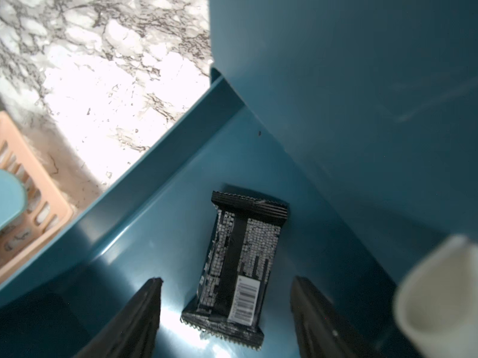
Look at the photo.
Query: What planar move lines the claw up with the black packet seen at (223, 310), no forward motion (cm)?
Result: Right: 0.0cm, down: 3.6cm.
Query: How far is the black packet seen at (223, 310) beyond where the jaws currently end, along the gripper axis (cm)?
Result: 1.4cm.
